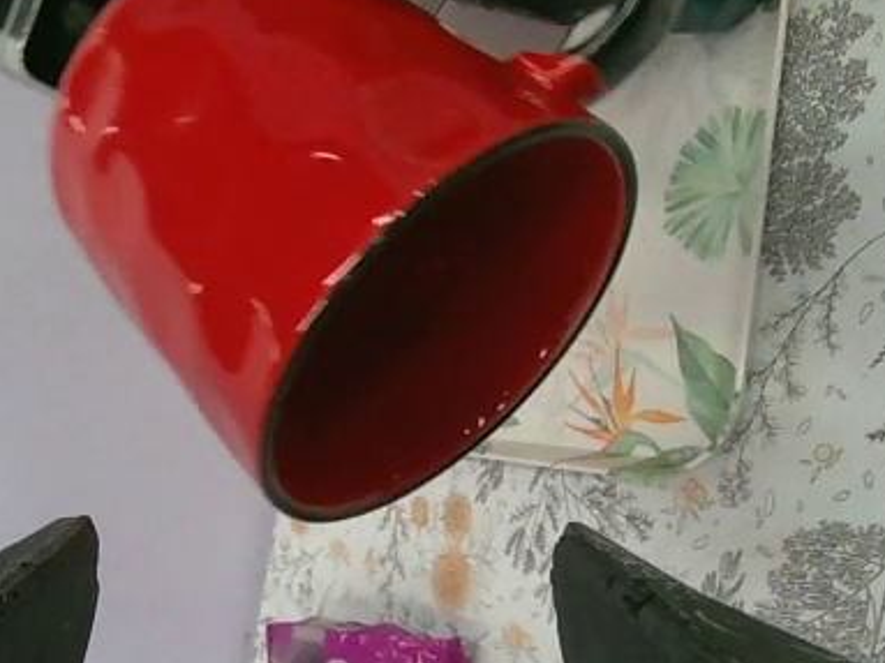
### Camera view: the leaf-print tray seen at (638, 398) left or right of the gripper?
Right

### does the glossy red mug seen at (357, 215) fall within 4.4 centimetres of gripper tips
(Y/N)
N

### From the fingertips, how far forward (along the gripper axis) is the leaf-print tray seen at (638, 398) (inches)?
8.8 inches

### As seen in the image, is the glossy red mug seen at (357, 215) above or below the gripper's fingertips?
Above

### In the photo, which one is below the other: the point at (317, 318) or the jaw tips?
The jaw tips

